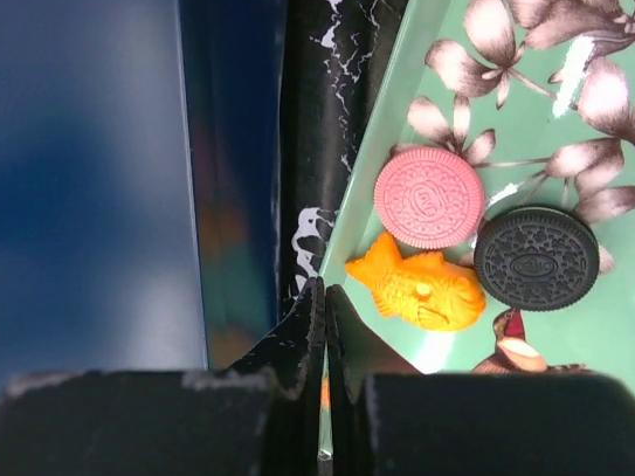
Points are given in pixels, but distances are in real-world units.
Input: Measure the straight-line distance from point <414, 48> to point <377, 33>.
Output: Around 2.7 cm
Input: the depth at point <377, 33>?
Output: Around 18.2 cm
Input: Please tell me the depth of point <32, 166> as seen from the camera.
Output: Around 15.0 cm
Input: From the camera's point of view, which is nearer: point <81, 99> or point <618, 278>?
Output: Point <81, 99>
Input: What's the z-distance of point <356, 257> from the camera?
Output: Around 21.7 cm
Input: Give an estimate of the distance between point <81, 99> and point <618, 278>.
Output: Around 20.4 cm
Input: what depth is point <414, 48> at
Output: Around 16.2 cm
